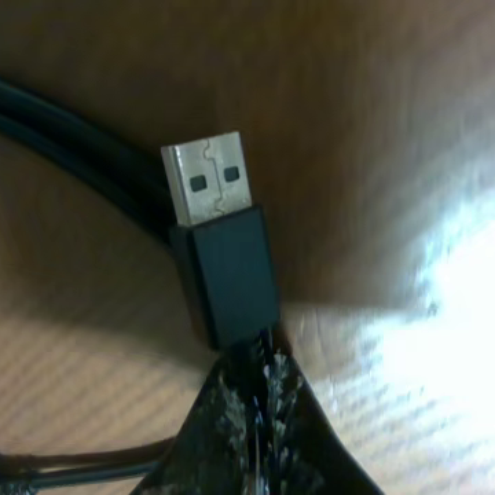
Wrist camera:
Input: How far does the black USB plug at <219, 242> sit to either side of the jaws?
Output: 4 millimeters to the left
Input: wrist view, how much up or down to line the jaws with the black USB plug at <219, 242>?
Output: 41 millimeters up
